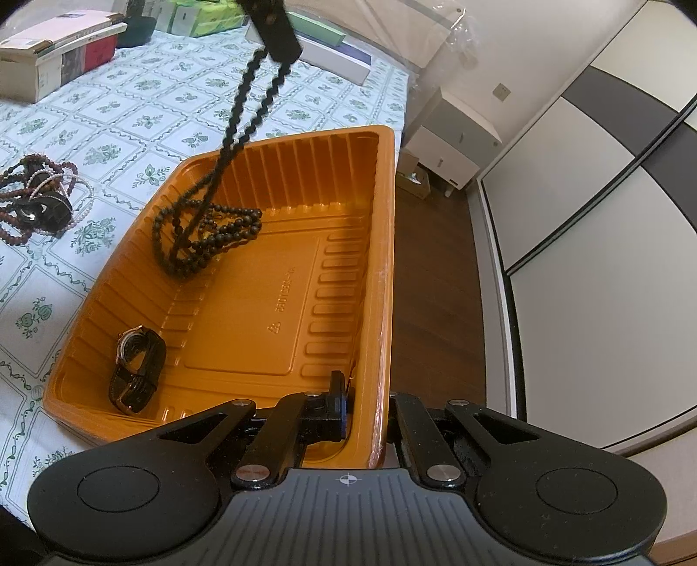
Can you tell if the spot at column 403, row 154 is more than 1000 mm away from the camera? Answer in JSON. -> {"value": true}
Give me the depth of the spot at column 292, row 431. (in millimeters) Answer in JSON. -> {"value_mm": 73}
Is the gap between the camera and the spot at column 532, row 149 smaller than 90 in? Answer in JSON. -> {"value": true}
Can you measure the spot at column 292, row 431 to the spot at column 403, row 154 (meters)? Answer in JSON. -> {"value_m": 1.673}
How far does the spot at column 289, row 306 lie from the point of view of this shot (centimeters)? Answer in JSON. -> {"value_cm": 22.0}
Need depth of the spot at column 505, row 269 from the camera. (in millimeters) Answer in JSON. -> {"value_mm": 1337}
